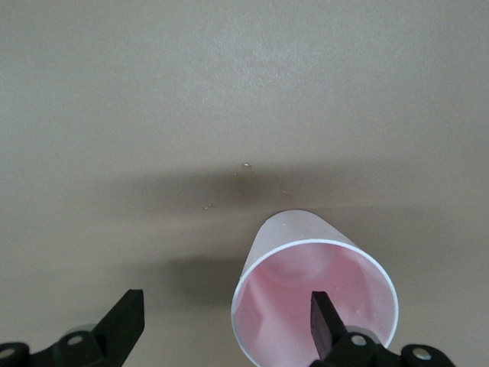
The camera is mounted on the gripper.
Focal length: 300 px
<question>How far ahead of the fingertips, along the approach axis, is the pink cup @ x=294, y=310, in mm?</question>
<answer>~26 mm.</answer>
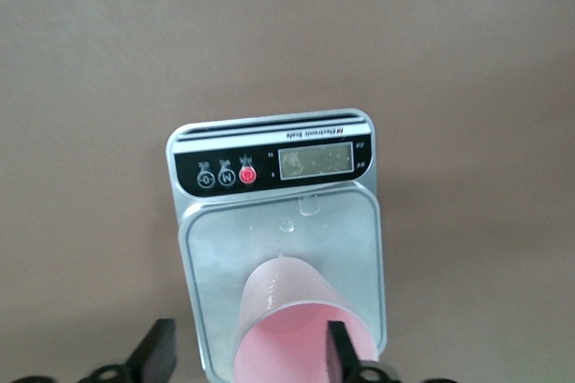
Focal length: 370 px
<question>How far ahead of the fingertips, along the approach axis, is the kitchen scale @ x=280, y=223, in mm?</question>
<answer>~95 mm.</answer>
